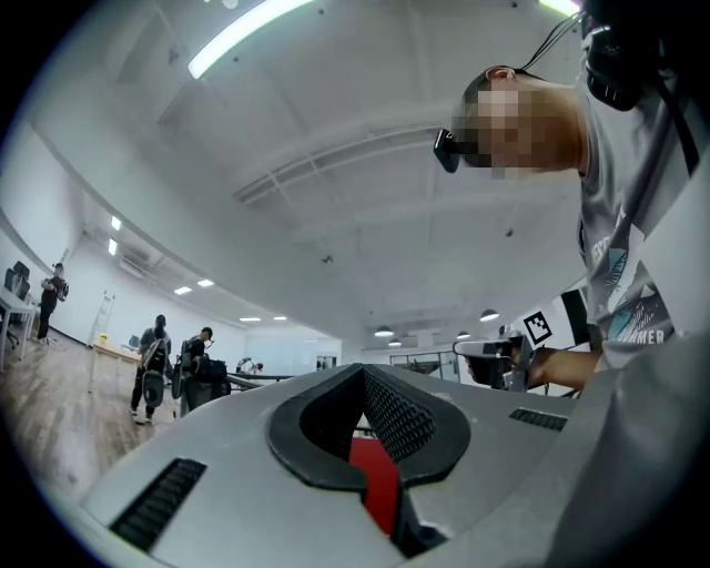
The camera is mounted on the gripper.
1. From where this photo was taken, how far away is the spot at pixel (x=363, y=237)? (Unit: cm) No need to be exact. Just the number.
371
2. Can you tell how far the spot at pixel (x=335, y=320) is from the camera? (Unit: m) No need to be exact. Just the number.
5.74
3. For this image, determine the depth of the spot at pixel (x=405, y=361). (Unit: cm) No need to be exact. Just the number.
827
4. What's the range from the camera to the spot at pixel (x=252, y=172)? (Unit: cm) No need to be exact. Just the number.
199
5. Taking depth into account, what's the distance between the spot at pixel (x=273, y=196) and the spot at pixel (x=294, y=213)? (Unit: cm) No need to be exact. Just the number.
51
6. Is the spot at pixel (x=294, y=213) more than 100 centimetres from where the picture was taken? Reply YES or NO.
YES
